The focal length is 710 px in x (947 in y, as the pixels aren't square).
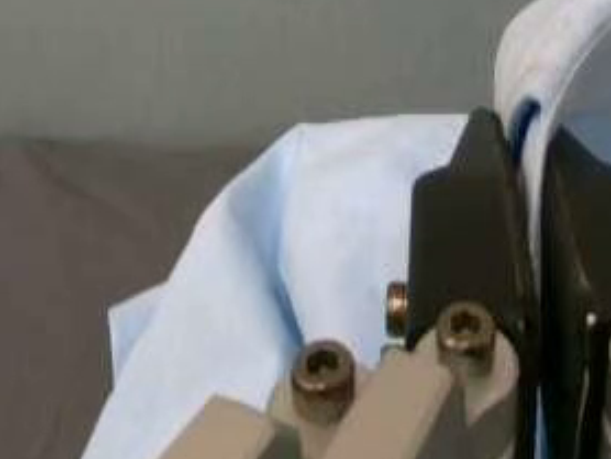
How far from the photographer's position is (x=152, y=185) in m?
0.480

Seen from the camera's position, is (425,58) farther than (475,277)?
Yes

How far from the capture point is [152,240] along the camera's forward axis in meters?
0.443

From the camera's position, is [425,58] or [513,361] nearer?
[513,361]

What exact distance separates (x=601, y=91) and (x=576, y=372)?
56 millimetres

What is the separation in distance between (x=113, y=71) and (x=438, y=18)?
0.735 ft

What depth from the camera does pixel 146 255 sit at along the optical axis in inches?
17.07

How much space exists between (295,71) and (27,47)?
17.8 cm

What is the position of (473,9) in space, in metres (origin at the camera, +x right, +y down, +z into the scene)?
(0.111, -0.109, 0.457)

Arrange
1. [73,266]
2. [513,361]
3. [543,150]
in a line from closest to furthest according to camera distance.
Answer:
[513,361] → [543,150] → [73,266]

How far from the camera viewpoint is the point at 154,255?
1.422ft

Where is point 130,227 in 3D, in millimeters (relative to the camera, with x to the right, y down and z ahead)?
(-100, -2, 451)

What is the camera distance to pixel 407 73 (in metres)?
0.487

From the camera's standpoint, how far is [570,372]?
0.097m

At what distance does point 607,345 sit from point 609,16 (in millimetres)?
54

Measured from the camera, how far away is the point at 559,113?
12.3 cm

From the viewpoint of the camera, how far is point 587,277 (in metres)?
0.094

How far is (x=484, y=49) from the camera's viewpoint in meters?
0.471

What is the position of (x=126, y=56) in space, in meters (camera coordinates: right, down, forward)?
(-0.118, -0.089, 0.509)

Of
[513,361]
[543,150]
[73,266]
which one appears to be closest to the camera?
[513,361]

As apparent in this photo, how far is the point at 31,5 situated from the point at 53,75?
0.129 feet

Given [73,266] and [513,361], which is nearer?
[513,361]
